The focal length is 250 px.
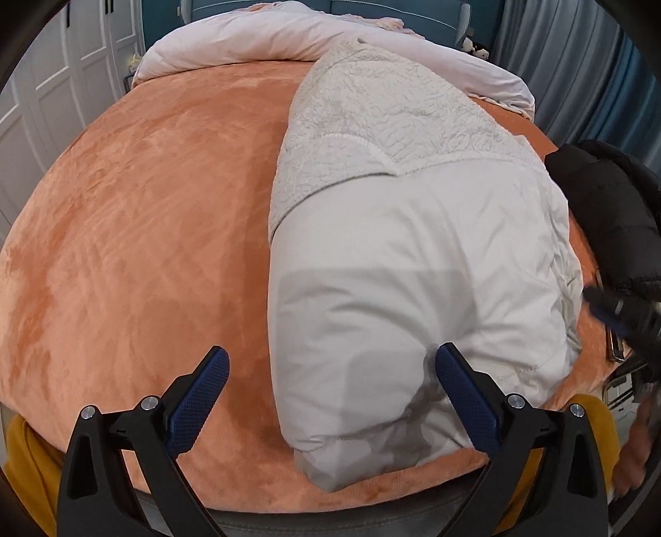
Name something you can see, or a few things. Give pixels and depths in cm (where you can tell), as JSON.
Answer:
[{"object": "white padded coat", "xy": [413, 256], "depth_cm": 10.6}, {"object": "pale pink duvet", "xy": [289, 36]}, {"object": "orange bed cover", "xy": [145, 231], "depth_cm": 21.3}]

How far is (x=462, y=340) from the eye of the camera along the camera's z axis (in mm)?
110

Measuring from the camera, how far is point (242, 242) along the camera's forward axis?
217 mm

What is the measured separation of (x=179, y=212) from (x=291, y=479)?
0.864 ft

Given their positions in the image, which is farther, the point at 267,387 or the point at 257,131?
the point at 257,131

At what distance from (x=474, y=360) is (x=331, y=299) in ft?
0.26

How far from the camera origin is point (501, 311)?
10.9cm

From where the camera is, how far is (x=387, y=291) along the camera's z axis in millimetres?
102

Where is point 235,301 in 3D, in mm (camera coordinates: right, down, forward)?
(-74, 19, 189)

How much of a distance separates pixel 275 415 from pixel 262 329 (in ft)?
0.21

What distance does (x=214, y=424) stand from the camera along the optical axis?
0.14m

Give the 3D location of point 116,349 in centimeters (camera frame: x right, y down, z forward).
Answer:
(-18.0, 6.0, 15.2)

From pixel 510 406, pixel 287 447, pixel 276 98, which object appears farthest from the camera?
pixel 276 98

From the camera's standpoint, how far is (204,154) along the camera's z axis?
11.29 inches

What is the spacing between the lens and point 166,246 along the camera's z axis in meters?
0.21

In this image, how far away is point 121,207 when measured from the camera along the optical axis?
22.8cm

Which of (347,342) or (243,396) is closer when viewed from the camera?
(347,342)

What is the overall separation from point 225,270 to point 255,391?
0.332 feet
